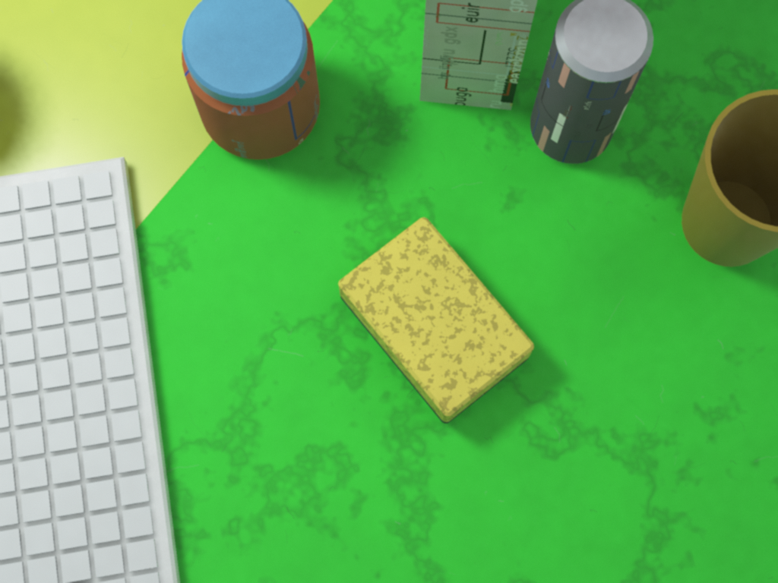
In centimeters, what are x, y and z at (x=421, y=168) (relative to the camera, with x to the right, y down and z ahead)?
(2.1, -7.8, 80.3)

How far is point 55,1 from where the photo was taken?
0.832m

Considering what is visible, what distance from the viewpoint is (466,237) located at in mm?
792

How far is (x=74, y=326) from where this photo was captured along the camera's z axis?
2.492ft

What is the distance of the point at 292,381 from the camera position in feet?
2.522

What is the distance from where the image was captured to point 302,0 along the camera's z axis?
32.77 inches

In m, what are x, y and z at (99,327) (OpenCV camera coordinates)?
(-0.174, 0.022, 0.762)

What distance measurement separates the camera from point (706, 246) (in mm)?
762

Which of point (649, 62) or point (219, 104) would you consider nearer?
point (219, 104)

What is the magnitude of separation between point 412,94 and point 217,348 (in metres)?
0.206

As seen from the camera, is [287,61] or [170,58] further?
[170,58]

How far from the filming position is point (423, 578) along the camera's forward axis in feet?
2.426

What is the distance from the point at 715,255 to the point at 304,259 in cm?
25.2

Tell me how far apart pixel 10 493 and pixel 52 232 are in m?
0.159

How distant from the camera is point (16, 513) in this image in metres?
0.731

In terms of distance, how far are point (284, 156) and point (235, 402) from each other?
0.527ft

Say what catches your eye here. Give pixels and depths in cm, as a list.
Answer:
- cup [741, 183]: 79.6 cm
- can [589, 77]: 67.8 cm
